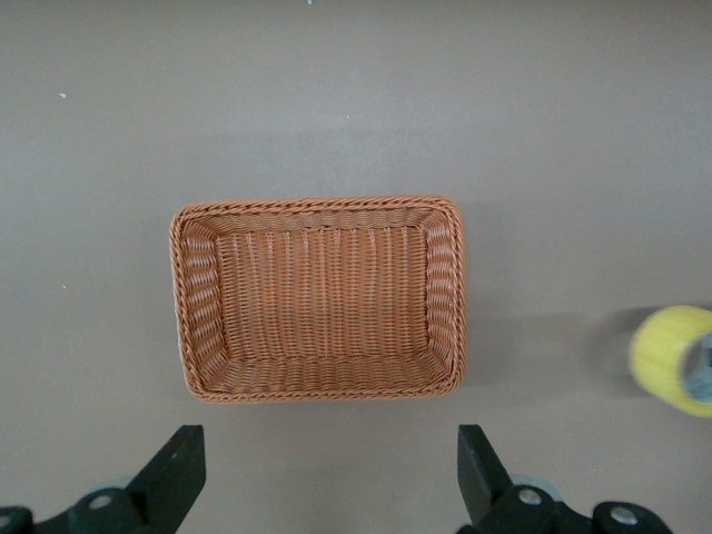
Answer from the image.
Which is nearer to us in this shot, point (644, 286) or the tape at (673, 358)?
Answer: the tape at (673, 358)
How much distance separates the camera from point (38, 383) in cm?
Answer: 57.3 cm
From the camera, how far is point (207, 108) in cm?
Answer: 54.3 cm
Let me know the depth of the brown basket at (317, 298). Give it in cm.
Answer: 56.2 cm
how far away is the tape at (673, 358) from the brown basket at (317, 298)
Give it in cm.
Answer: 41.6 cm
